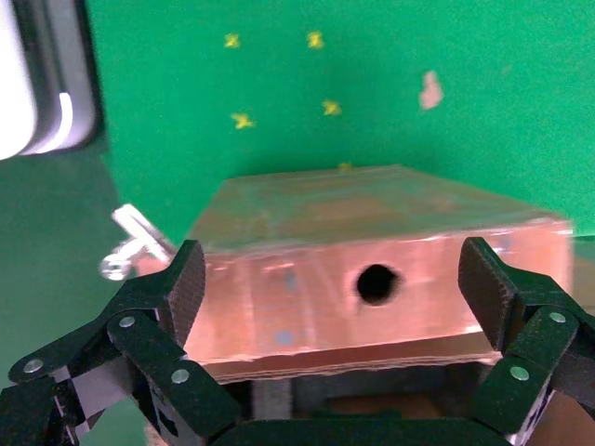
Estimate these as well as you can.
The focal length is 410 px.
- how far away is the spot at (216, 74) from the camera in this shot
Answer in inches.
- The spot at (216, 74) sits about 14.6 inches away.
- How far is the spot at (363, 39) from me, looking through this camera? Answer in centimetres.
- Its depth is about 37.0 centimetres.
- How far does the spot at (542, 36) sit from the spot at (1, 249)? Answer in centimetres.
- Somewhere around 58.2 centimetres.
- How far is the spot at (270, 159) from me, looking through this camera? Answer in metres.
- 0.394 metres from the camera.
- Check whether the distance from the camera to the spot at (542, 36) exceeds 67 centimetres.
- No
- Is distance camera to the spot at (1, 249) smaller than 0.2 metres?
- No
